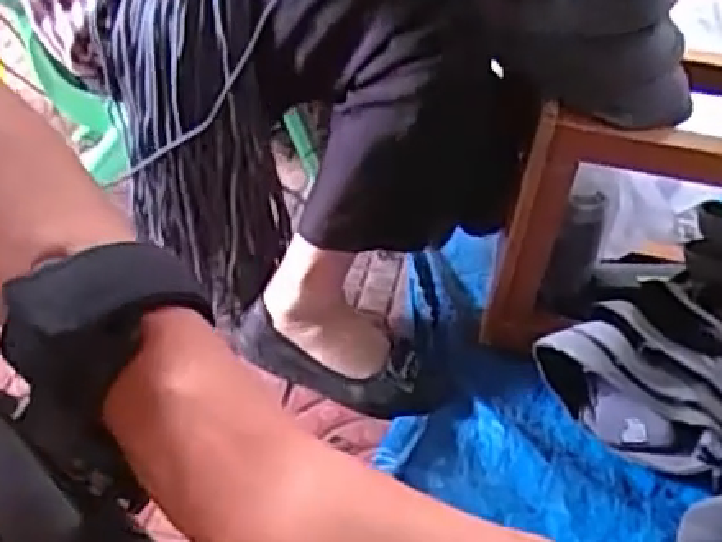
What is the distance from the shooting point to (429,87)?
0.803 m

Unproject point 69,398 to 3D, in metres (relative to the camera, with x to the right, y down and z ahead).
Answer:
(-0.071, 0.031, 0.232)

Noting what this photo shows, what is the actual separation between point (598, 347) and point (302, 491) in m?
0.765

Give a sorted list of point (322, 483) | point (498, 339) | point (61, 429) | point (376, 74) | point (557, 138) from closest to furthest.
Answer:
1. point (322, 483)
2. point (61, 429)
3. point (376, 74)
4. point (557, 138)
5. point (498, 339)

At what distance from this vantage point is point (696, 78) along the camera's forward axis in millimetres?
1084

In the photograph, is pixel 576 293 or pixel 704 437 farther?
pixel 576 293

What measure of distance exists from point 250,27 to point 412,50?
5.49 inches

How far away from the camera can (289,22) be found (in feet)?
2.671

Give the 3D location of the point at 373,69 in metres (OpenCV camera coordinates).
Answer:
(0.011, -0.173, 0.823)

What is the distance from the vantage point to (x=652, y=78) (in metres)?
0.916

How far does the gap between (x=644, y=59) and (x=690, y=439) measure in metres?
0.367

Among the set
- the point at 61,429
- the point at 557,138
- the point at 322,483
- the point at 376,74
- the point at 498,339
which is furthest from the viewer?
the point at 498,339

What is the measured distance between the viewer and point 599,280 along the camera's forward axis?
3.788 ft

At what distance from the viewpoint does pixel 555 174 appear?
93.1 cm

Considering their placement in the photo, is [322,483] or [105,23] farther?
[105,23]

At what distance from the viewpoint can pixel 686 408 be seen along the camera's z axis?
0.896m

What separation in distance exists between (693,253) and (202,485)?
38.47 inches

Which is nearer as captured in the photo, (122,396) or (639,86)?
(122,396)

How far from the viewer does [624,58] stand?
35.42 inches

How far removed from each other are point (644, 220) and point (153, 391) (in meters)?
0.964

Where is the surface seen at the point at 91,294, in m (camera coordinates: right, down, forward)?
(-0.062, 0.005, 0.220)

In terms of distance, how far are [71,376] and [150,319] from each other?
0.023 m

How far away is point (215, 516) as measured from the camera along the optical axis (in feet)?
0.669
